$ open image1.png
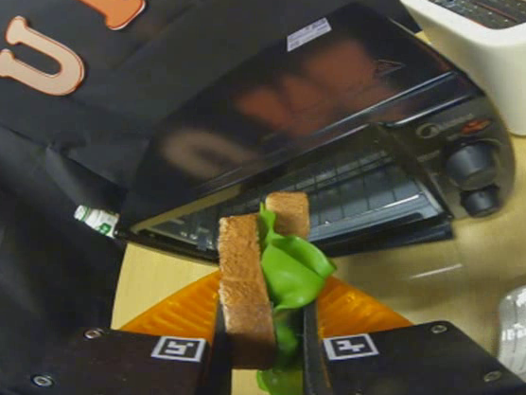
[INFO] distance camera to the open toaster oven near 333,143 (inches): 6.3
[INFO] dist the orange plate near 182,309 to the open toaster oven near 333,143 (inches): 4.7
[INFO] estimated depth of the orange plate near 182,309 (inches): 4.2
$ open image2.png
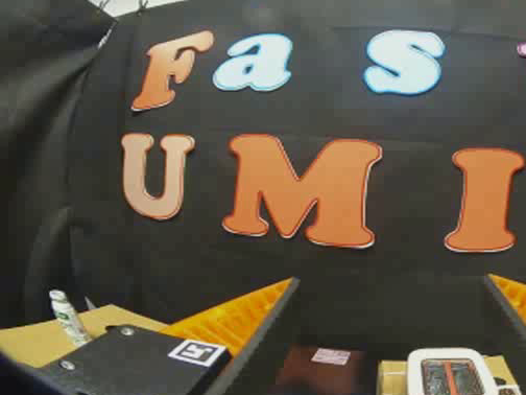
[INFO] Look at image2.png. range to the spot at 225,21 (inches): 36.2
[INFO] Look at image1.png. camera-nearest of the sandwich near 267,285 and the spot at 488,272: sandwich near 267,285
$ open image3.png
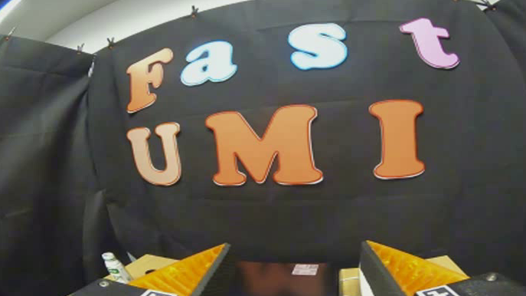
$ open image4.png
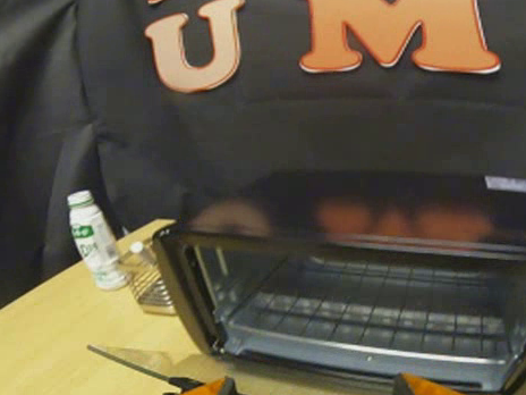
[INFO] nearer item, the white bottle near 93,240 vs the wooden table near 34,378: wooden table
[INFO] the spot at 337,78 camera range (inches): 26.6
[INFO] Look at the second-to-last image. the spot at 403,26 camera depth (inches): 25.1
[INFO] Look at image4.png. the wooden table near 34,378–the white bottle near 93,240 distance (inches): 10.4
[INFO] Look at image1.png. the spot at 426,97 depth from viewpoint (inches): 5.2
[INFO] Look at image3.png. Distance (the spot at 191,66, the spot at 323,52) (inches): 18.8
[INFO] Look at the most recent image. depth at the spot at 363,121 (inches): 26.8
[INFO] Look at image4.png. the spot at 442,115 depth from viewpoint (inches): 23.6
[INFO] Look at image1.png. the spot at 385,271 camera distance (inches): 10.8
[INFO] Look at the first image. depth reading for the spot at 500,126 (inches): 5.0
